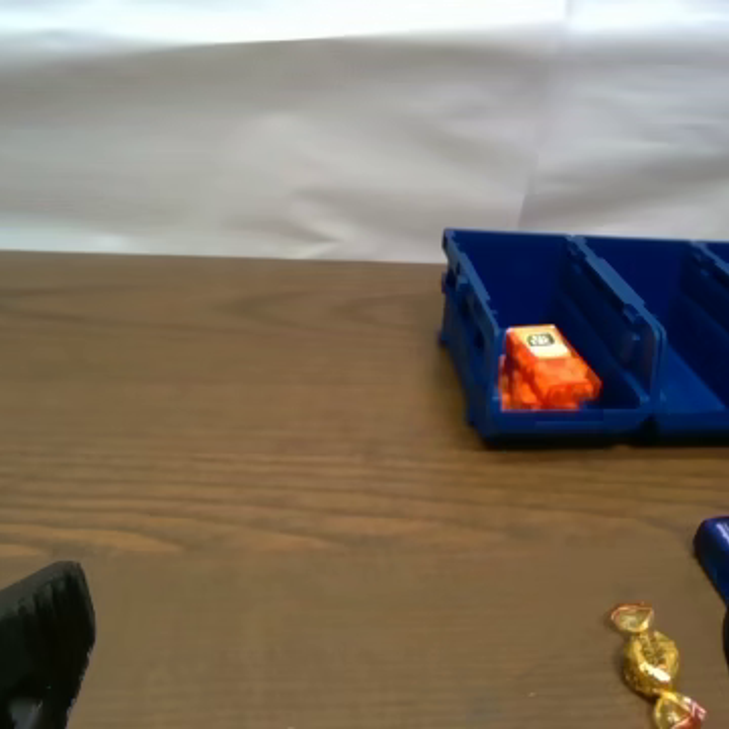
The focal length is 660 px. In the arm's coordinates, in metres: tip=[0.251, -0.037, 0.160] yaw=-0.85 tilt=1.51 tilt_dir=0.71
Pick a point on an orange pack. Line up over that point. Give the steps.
Orange pack: at (545, 367)
Where the gripper would land: below the picture
Error right in the picture ~ 0.086 m
Error up in the picture ~ 0.283 m
Picture right, in the arm's axes = (cos(yaw), sin(yaw)) = (cos(-0.85), sin(-0.85)) = (0.660, -0.751)
Picture up, in the arm's axes = (-sin(yaw), cos(yaw)) = (0.751, 0.660)
Move = error right * picture right + error up * picture up = 0.086 * (0.660, -0.751) + 0.283 * (0.751, 0.660) = (0.269, 0.122) m
Goal = tip + move = (0.251, -0.037) + (0.269, 0.122) = (0.520, 0.085) m
Length of the move = sqrt(0.269**2 + 0.122**2) = 0.295 m
Lined up before the move (within 0.02 m)? 0.295 >= 0.02, so no
